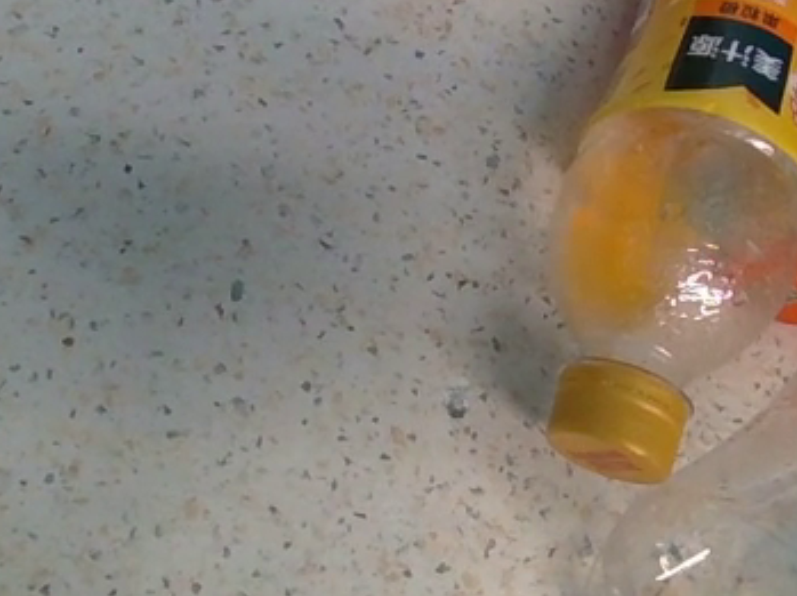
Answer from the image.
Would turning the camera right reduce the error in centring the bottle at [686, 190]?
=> Yes
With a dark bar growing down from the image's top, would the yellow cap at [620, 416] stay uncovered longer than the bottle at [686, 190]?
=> Yes
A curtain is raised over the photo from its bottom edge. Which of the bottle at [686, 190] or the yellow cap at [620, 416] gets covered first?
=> The yellow cap
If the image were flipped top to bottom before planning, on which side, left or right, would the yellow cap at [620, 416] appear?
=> Right
